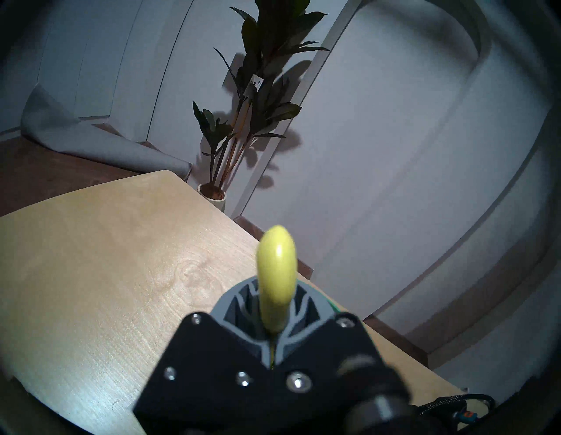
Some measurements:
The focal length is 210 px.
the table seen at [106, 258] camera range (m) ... 0.3
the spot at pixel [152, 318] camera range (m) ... 0.3
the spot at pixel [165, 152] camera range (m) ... 2.0
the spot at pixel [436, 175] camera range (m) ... 1.1
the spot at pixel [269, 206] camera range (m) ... 1.8
